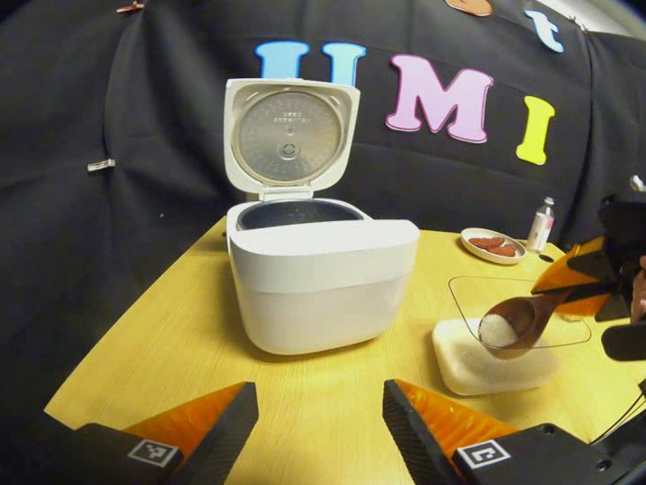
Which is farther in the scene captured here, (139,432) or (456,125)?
(456,125)

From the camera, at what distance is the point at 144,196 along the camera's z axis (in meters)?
0.83

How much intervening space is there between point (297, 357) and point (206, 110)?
0.82m

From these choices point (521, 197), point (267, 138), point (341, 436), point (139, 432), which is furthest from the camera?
point (521, 197)

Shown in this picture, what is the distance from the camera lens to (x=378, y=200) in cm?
89.6

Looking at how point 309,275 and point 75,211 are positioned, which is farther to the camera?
point 75,211

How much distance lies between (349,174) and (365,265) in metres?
0.62

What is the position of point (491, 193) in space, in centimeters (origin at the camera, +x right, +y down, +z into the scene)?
(58.7, -20.0, 87.7)

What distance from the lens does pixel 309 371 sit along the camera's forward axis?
1.109ft

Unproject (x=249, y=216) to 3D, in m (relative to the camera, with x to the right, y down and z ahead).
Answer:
(-0.121, -0.050, 0.466)

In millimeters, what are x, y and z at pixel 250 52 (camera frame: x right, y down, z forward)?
(-216, -667, 686)

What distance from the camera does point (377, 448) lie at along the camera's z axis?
0.23 m

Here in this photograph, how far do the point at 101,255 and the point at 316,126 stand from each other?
80.4 cm

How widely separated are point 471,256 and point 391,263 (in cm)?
51.0

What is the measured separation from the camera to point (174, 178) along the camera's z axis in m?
0.84

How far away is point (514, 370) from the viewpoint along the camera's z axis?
305mm

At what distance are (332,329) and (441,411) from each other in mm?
249

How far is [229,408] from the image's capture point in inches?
4.10

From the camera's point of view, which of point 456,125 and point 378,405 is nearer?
point 378,405

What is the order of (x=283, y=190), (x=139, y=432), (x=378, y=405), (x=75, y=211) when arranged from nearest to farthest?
(x=139, y=432)
(x=378, y=405)
(x=283, y=190)
(x=75, y=211)

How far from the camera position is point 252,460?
0.21 meters

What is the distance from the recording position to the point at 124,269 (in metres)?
0.83

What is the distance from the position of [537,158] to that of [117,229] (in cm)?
151.7
